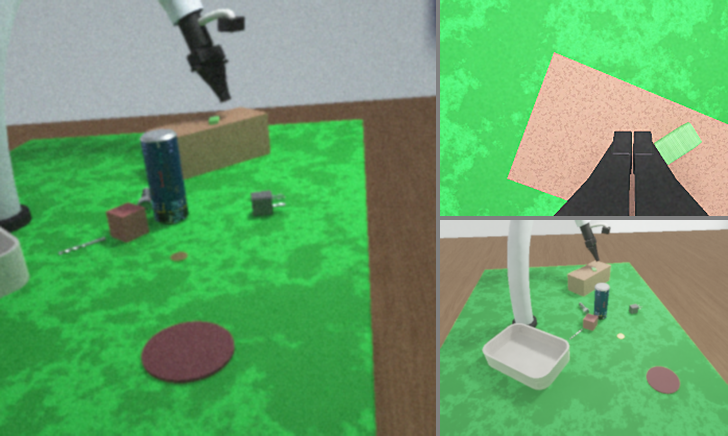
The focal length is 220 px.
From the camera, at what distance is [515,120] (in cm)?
25.2

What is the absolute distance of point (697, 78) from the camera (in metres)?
0.215

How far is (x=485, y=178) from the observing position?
0.859ft

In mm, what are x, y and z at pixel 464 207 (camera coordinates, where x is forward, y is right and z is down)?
(268, -125, 109)

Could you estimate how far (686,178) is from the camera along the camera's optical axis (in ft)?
0.478

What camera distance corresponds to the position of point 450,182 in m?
0.268

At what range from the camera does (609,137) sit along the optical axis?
0.154 metres

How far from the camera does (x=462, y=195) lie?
10.53 inches

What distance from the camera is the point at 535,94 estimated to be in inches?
9.72

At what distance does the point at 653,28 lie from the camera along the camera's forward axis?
0.726 feet
